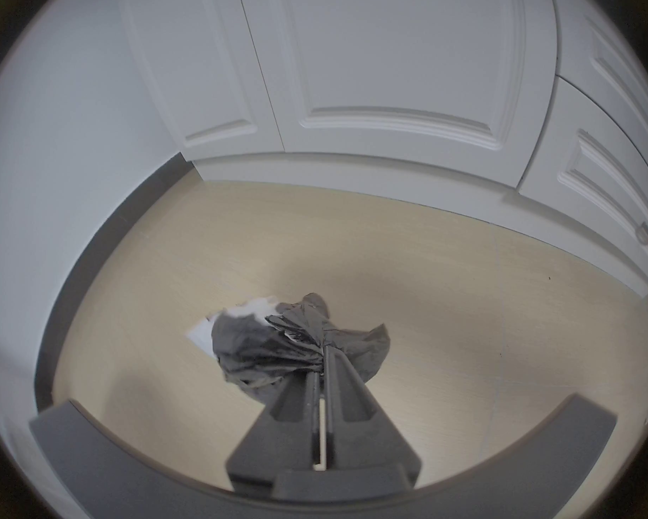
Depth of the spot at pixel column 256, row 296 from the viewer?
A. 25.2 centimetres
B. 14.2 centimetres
A.
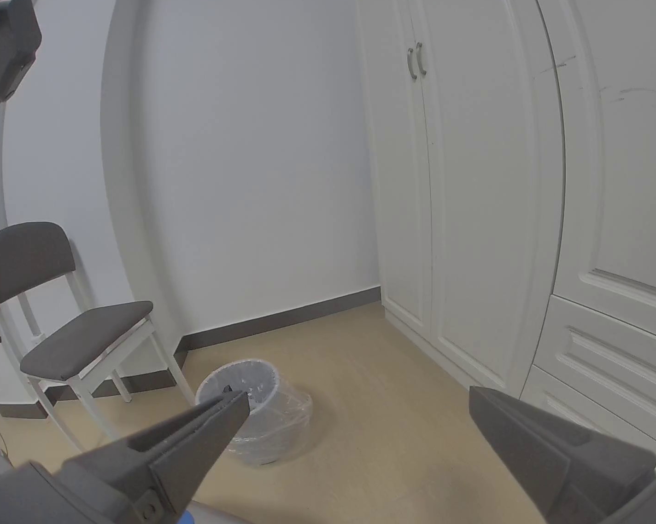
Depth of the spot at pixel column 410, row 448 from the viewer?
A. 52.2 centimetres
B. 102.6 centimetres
A.
